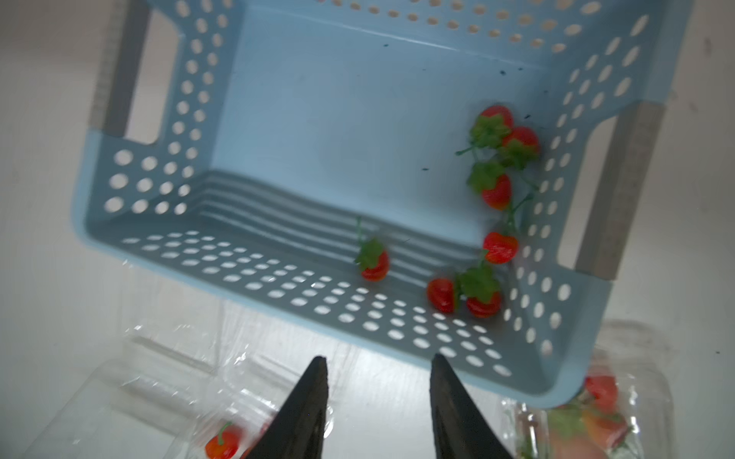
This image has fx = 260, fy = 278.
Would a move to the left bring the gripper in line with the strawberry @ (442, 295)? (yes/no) no
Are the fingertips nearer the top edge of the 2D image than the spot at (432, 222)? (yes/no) No.
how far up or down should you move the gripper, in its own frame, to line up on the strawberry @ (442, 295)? It's 4.0cm down.
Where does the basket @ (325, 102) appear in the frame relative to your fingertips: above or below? The basket @ (325, 102) appears above the fingertips in the frame.
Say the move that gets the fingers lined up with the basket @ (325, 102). It needs 3.9cm to the left and 7.9cm up.
